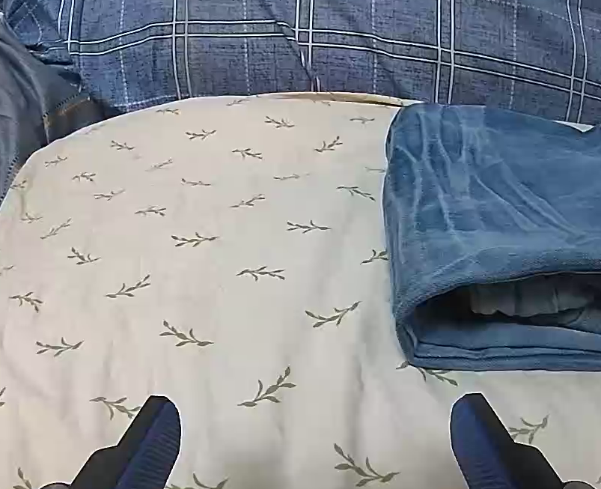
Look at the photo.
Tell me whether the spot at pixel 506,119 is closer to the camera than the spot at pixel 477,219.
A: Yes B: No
B
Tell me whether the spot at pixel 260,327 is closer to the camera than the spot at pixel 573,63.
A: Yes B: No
A
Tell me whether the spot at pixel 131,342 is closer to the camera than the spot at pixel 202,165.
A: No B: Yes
B
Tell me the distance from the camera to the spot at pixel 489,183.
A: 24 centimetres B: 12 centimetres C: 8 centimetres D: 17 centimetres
A
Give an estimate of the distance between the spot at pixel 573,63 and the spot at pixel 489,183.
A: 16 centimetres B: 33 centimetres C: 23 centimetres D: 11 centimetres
B
